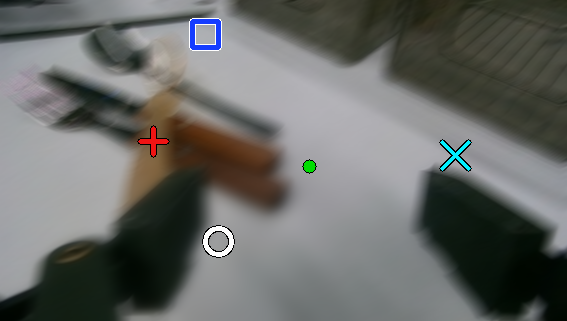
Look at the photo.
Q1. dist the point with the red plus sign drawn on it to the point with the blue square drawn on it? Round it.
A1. About 6 in, straight-line.

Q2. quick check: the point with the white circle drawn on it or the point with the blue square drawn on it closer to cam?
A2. The point with the white circle drawn on it is closest.

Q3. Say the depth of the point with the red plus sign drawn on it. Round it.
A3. It's about 6 in away.

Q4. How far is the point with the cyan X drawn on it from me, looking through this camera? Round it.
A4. I'd say 6 in.

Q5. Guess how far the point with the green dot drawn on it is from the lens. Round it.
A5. Estimated at 6 in.

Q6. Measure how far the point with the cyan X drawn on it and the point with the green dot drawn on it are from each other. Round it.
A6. I'd say 3 in.

